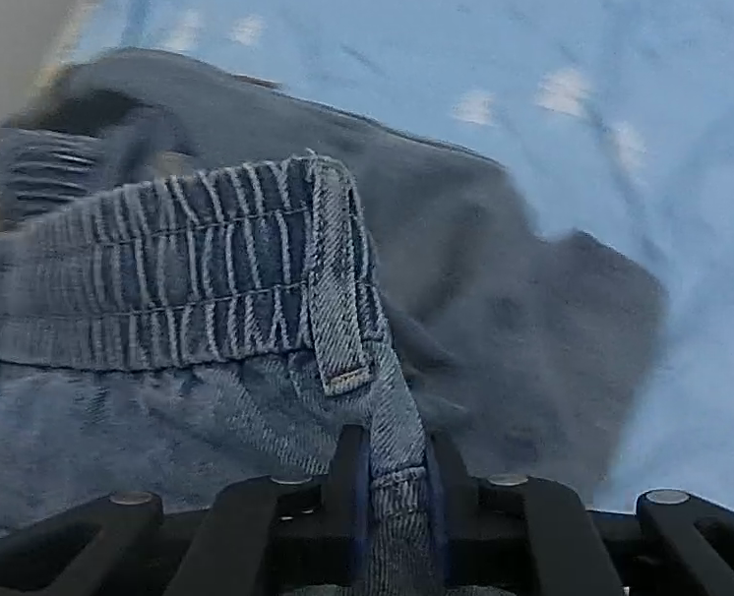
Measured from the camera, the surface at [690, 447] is 30.5 centimeters away.
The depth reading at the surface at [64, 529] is 8.3 centimeters.
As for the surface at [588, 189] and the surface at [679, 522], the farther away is the surface at [588, 189].
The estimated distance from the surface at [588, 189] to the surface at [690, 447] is 14.1 centimeters.
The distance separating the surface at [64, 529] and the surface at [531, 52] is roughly 38.8 centimeters.
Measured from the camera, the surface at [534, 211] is 36.9 centimeters away.
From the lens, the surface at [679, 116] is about 36.0 centimeters away.
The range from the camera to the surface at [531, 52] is 40.3 centimeters.
